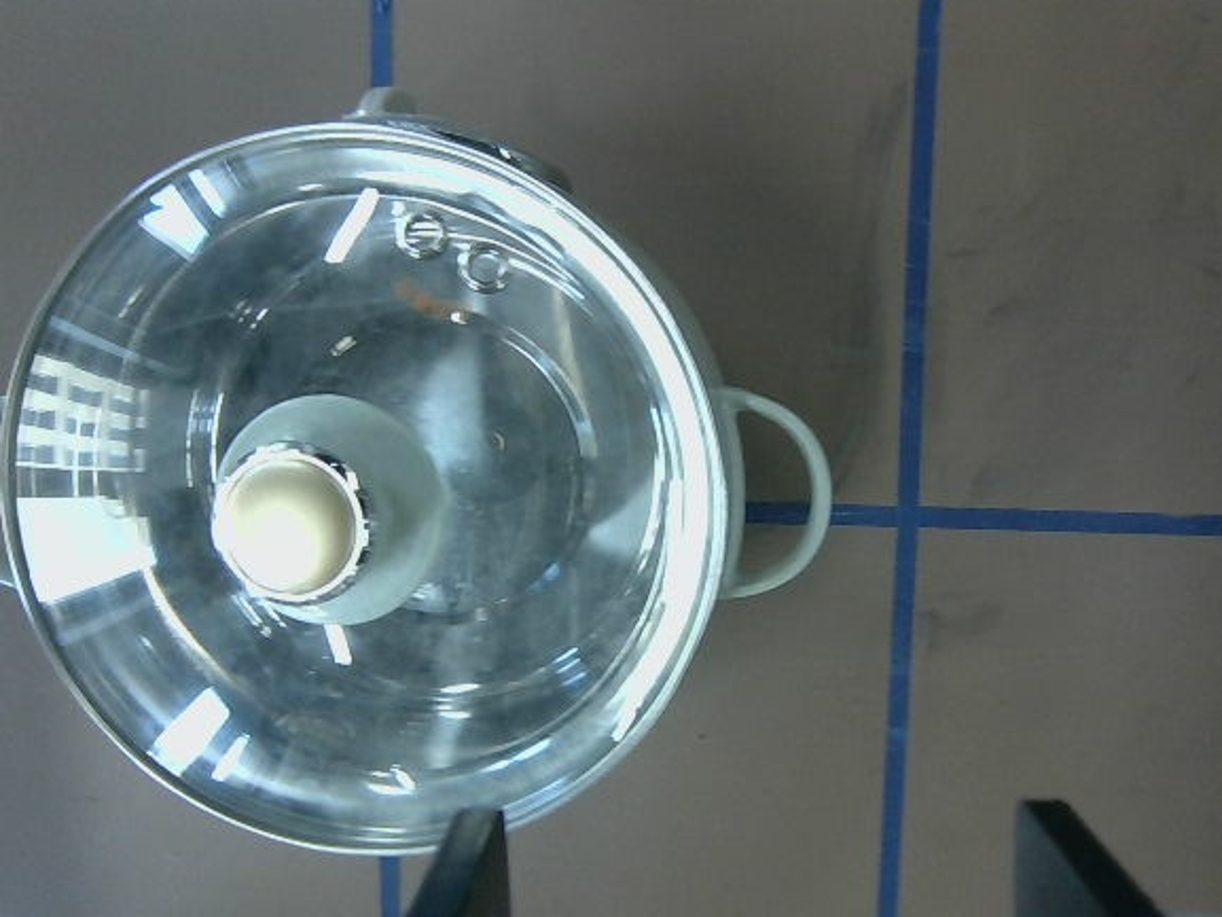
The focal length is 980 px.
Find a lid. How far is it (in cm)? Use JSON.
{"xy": [365, 507], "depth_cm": 26.7}
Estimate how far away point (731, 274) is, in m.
0.44
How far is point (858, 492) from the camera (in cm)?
45.3
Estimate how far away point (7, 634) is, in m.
0.48
